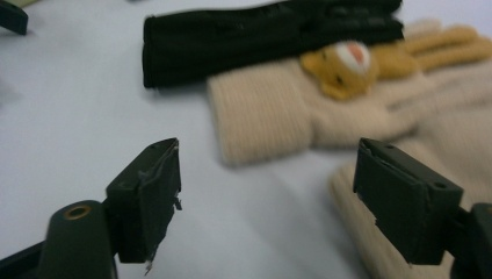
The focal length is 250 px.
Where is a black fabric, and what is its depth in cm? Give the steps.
Location: (200, 43)
Edge pixels: (143, 54), (393, 18)
Apparent size = √((393 − 143)² + (54 − 18)²) = 253 px
Real size ≈ 19.0 cm
Depth = focal length × real size ÷ apparent size = 250 × 19.0 ÷ 253 = 18.8 cm
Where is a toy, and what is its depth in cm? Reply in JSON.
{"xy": [347, 65], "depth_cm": 15.2}
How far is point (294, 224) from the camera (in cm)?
13.4
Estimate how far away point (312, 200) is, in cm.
14.0
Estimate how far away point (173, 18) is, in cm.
20.3
